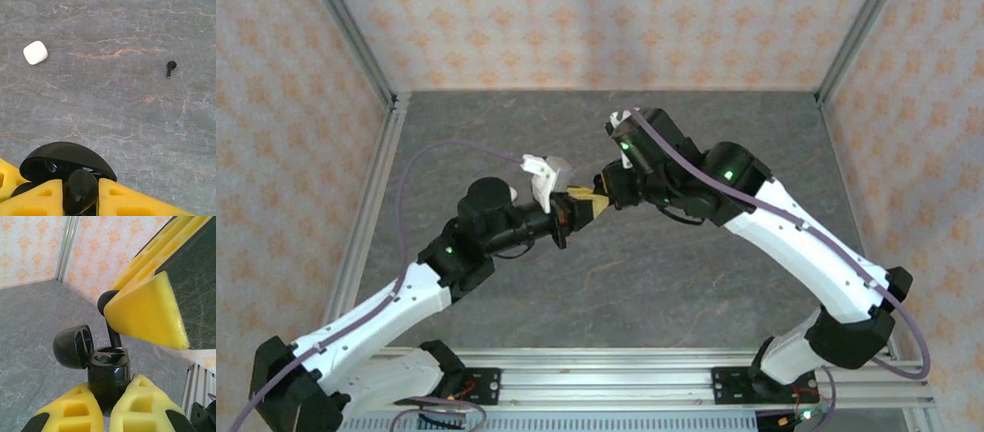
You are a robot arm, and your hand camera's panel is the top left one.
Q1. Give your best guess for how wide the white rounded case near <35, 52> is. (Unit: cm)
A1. I'd put it at 4.7 centimetres.

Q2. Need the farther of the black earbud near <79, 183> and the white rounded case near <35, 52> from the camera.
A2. The white rounded case lies farther out.

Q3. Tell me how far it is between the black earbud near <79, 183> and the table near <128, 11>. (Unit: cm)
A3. I get 48.6 centimetres.

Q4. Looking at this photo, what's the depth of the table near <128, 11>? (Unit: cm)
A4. Looks like 50.7 centimetres.

